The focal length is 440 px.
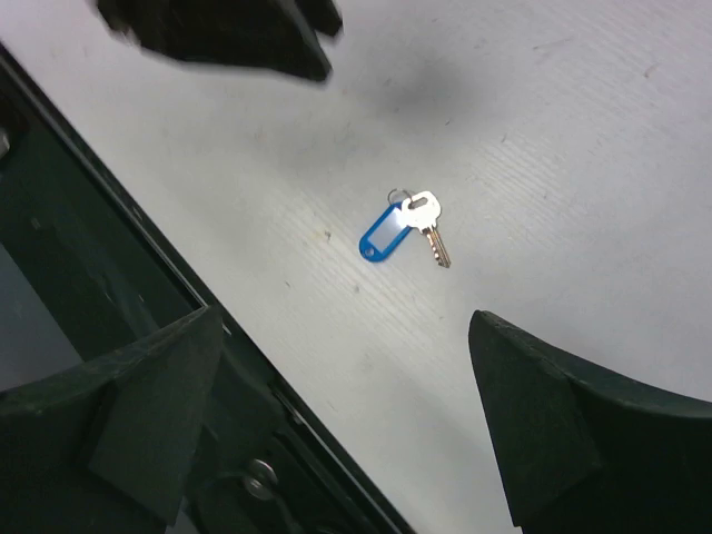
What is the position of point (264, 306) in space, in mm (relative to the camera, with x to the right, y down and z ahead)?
(-71, 33, 349)

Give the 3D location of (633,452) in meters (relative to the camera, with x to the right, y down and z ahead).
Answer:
(0.041, 0.028, 0.064)

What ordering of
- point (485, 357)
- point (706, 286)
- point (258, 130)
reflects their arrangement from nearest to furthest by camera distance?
1. point (485, 357)
2. point (706, 286)
3. point (258, 130)

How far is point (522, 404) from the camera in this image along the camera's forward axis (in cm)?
10.4

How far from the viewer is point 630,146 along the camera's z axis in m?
0.26

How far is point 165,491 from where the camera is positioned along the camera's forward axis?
0.335 ft

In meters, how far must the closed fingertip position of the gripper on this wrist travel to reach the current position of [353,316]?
0.17

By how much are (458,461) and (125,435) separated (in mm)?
256

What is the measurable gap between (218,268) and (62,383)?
0.29 metres

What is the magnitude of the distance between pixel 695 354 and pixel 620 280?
0.181 feet

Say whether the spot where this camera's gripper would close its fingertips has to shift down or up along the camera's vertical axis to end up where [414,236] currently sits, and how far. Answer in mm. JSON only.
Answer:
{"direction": "up", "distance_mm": 39}

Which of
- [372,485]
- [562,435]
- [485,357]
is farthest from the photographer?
[372,485]

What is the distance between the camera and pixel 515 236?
0.28 meters

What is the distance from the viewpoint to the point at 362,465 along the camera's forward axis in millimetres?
318

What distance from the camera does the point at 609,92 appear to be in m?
0.26

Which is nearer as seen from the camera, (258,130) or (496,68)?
(496,68)

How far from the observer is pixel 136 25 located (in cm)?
17.9

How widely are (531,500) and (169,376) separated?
90 mm

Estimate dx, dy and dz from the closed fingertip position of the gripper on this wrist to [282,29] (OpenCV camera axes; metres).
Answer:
(-0.029, -0.122, 0.042)

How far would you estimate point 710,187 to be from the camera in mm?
241

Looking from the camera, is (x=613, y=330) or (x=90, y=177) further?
(x=90, y=177)

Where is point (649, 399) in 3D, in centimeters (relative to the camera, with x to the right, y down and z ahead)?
(4.9, 2.2, 7.1)

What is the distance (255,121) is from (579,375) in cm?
32.3

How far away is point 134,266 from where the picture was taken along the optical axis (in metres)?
0.40

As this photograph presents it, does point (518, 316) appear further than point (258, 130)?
No

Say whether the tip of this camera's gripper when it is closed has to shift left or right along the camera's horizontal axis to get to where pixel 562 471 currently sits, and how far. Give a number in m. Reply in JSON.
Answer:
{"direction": "right", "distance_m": 0.044}
